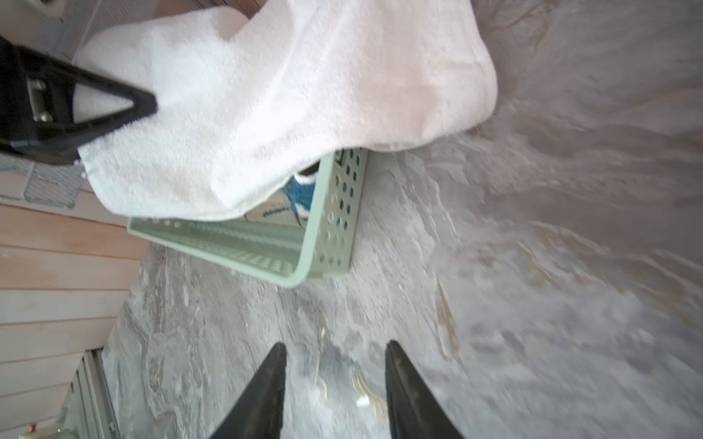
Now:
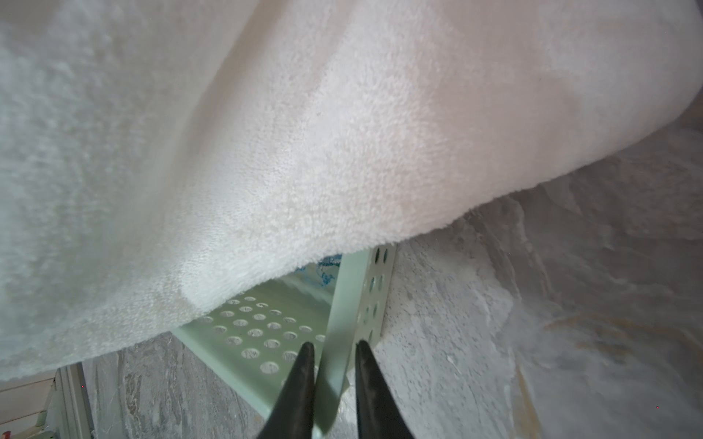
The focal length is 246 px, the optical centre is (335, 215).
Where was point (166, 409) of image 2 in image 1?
[188, 378]
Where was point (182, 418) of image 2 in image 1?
[203, 381]
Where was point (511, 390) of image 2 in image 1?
[435, 297]
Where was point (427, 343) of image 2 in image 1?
[386, 279]
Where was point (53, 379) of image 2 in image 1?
[71, 383]
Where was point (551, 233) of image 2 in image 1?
[454, 198]
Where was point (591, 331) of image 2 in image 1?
[475, 251]
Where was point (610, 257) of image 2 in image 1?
[483, 207]
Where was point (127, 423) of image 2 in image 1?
[150, 401]
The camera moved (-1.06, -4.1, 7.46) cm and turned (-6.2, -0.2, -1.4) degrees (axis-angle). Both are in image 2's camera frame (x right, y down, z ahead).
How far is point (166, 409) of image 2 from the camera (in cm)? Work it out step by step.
Match in image 1: (188, 378)
Lens distortion: small, but non-square pixels can throw off triangulation
Estimated depth ~ 27.7 cm
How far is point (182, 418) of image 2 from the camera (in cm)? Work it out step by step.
Match in image 1: (203, 381)
Lens distortion: small, but non-square pixels can throw off triangulation
Estimated depth ~ 25.9 cm
